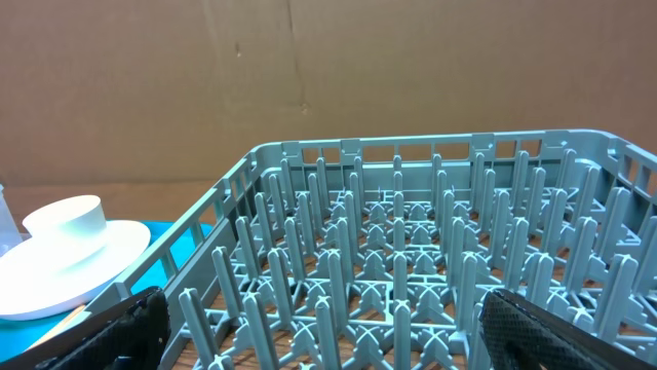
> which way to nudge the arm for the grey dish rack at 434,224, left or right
Right for the grey dish rack at 434,224.
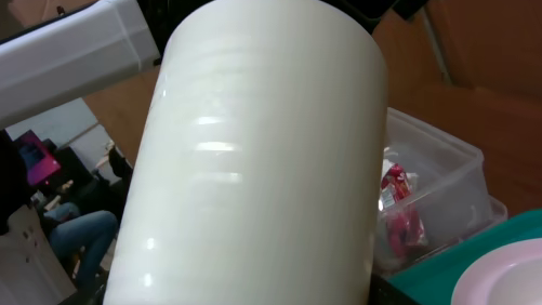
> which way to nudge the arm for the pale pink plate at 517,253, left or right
Right for the pale pink plate at 517,253.
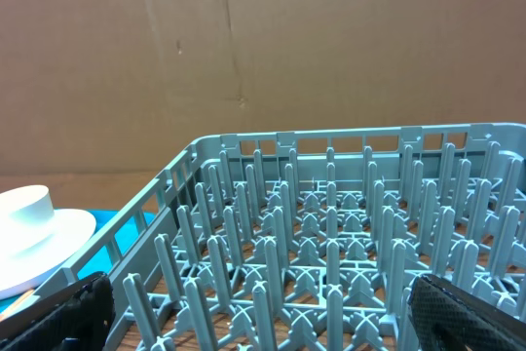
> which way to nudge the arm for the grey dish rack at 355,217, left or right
Right for the grey dish rack at 355,217.
